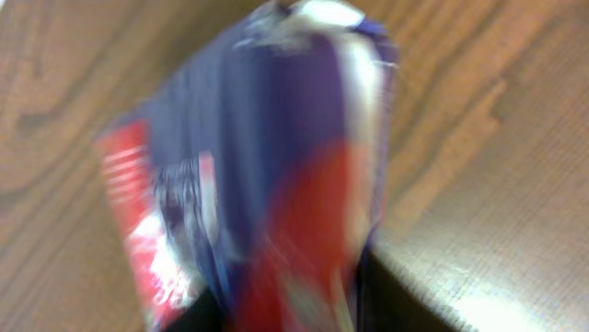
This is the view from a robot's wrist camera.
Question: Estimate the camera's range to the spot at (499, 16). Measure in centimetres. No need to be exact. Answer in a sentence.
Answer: The range from the camera to the spot at (499, 16) is 18 centimetres.

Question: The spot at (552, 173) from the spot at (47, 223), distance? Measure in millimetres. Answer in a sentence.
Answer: The vector from the spot at (552, 173) to the spot at (47, 223) has a length of 364 millimetres.

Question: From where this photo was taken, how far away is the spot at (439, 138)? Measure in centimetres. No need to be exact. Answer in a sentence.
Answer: The spot at (439, 138) appears at a camera distance of 19 centimetres.

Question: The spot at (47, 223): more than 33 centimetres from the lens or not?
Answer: no

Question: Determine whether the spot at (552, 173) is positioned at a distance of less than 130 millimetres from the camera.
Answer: no

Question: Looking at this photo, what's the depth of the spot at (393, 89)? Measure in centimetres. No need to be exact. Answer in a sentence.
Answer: The distance from the camera to the spot at (393, 89) is 19 centimetres.

